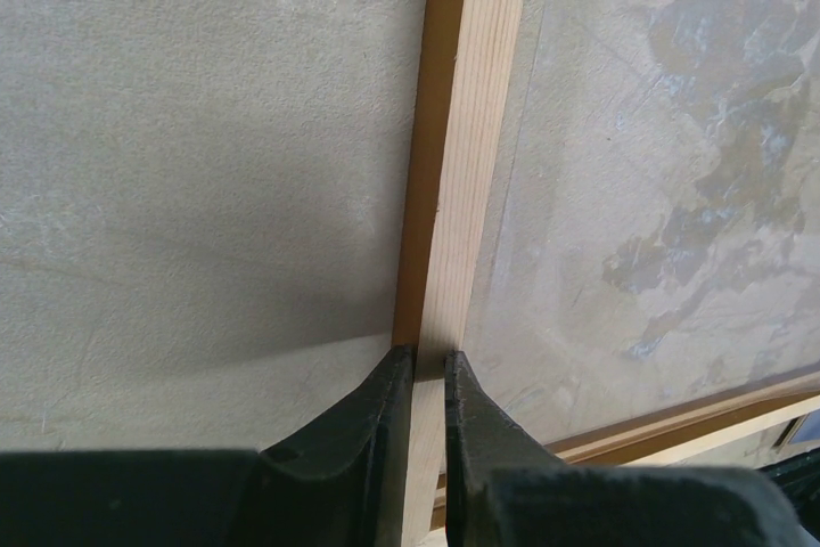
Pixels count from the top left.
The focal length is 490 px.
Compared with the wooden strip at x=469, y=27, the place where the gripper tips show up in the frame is lower.
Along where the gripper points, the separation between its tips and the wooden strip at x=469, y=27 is 0.04 m.
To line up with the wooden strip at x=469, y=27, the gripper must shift right.
